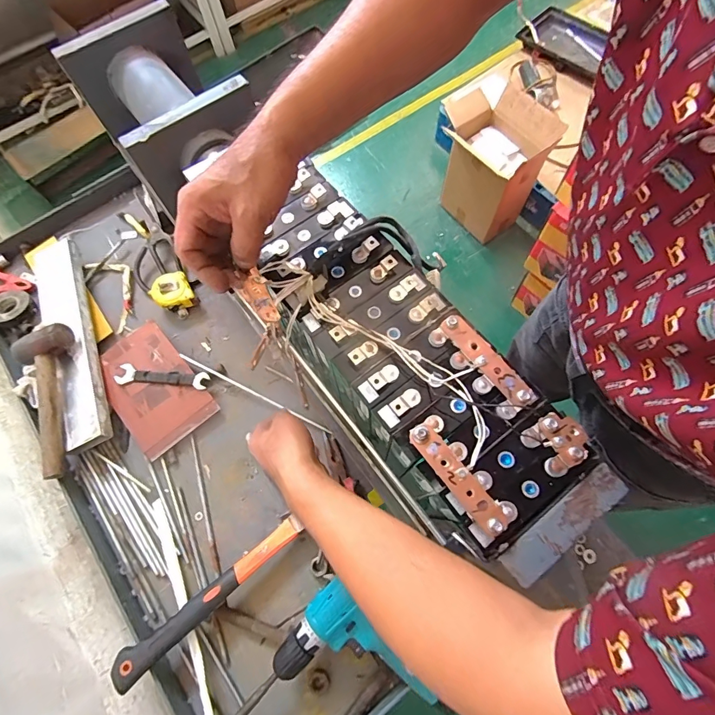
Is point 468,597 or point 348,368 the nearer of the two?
point 468,597

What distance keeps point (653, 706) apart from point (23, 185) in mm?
2420

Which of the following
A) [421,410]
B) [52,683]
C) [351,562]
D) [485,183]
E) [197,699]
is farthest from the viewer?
[485,183]

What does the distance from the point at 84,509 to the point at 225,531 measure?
238mm

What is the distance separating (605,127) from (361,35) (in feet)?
0.647

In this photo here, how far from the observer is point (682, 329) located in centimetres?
20.8

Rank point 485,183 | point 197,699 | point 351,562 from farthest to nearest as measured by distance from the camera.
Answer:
1. point 485,183
2. point 197,699
3. point 351,562

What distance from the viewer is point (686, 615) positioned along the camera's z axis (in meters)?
0.155

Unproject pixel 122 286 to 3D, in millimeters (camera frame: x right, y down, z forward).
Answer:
(-449, -135, 772)

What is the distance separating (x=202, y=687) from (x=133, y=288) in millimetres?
659

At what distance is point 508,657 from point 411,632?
0.056 meters

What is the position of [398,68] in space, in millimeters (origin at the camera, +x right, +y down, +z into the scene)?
(35, -247, 345)

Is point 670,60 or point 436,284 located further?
point 436,284

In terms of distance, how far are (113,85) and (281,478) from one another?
28.88 inches

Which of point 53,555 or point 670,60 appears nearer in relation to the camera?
point 670,60

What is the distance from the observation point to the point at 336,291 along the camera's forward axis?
42.0cm

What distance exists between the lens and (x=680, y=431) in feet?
0.661

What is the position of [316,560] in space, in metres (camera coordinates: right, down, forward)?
(-0.060, 0.298, 0.592)

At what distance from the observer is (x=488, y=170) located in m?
1.300

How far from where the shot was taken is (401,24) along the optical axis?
1.046 feet

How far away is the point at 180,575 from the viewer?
0.593 metres

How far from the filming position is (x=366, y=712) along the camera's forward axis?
0.534 meters

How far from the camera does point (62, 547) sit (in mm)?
1098
